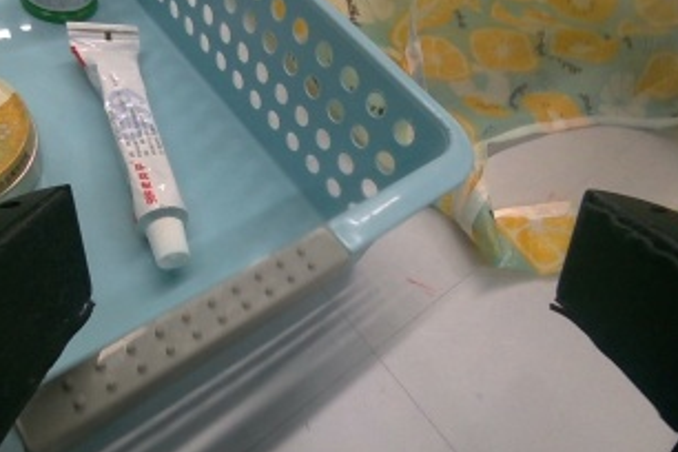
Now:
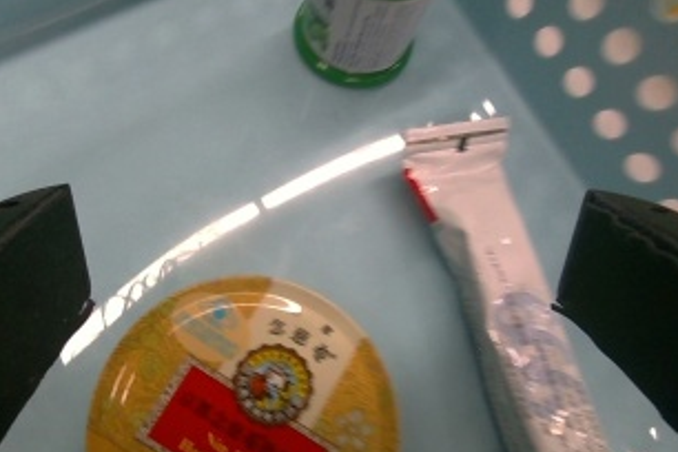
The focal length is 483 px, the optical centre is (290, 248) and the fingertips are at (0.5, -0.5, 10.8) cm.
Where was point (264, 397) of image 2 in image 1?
out of view
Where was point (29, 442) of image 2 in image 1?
out of view
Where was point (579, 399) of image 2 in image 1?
[151, 132]
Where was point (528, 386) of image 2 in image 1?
[122, 127]
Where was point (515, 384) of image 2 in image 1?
[115, 127]
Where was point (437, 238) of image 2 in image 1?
[88, 77]
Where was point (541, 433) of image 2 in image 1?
[125, 145]
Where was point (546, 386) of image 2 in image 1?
[133, 127]
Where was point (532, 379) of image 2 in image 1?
[126, 124]
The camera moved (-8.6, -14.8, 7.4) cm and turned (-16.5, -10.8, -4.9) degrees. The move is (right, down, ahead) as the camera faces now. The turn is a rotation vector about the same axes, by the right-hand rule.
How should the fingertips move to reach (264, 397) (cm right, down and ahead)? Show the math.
Same point in image 1: out of view, so can't triangulate
Depth ≈ 10.9 cm
Right of the camera = (x - centre x) * depth / focal length = (264 - 290) * 10.9 / 483 = -0.6 cm
Down from the camera = (y - centre y) * depth / focal length = (397 - 248) * 10.9 / 483 = 3.4 cm
Offset = (right, down, depth) - fingertips = (-0.6, 3.4, 10.9) - (0.5, -0.5, 10.8) = (-1.1, 3.9, 0.1) cm
Would closing now pinch that exact spot? no
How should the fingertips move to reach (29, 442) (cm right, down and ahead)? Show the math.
Same point in image 1: out of view, so can't triangulate
Depth ≈ 12.6 cm
Right of the camera = (x - centre x) * depth / focal length = (29 - 290) * 12.6 / 483 = -6.8 cm
Down from the camera = (y - centre y) * depth / focal length = (442 - 248) * 12.6 / 483 = 5.1 cm
Offset = (right, down, depth) - fingertips = (-6.8, 5.1, 12.6) - (0.5, -0.5, 10.8) = (-7.3, 5.6, 1.8) cm
Would closing now pinch that exact spot? no
